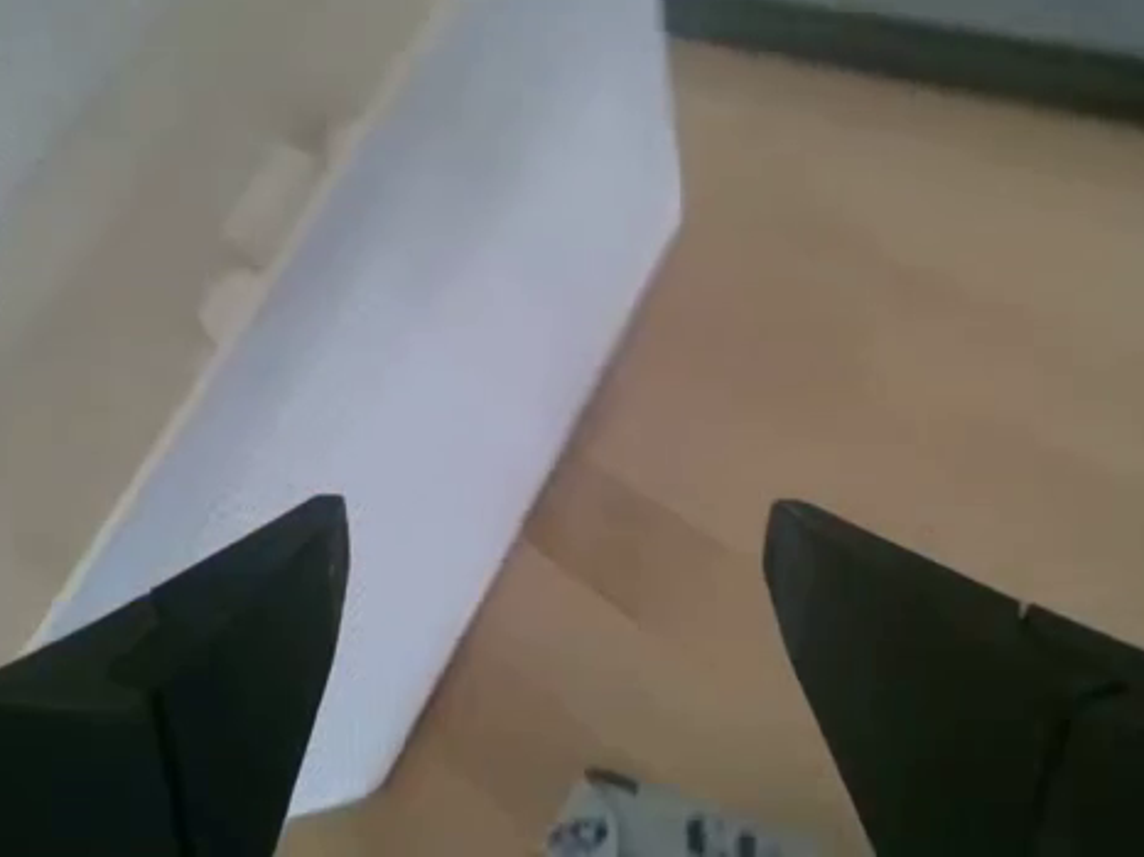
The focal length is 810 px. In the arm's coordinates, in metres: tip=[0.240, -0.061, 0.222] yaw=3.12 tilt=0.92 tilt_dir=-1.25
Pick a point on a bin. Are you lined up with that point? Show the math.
Bin: at (411, 391)
Going straight down, the gripper lands at: (773, 738)
Gap right in the picture ≈ -0.076 m
Gap up in the picture ≈ 0.088 m
Picture right, in the arm's axes = (cos(yaw), sin(yaw)) = (cos(3.12), sin(3.12)) = (-1.000, 0.022)
Picture up, in the arm's axes = (-sin(yaw), cos(yaw)) = (-0.022, -1.000)
Move = gap right × picture right + gap up × picture up = -0.076 × (-1.000, 0.022) + 0.088 × (-0.022, -1.000) = (0.074, -0.090) m
New position = tip + move = (0.240, -0.061) + (0.074, -0.090) = (0.314, -0.151) m
Distance to move = √(0.074² + (-0.090)²) = 0.117 m
Lined up (within 0.02 m)? 0.117 ≥ 0.02, so no
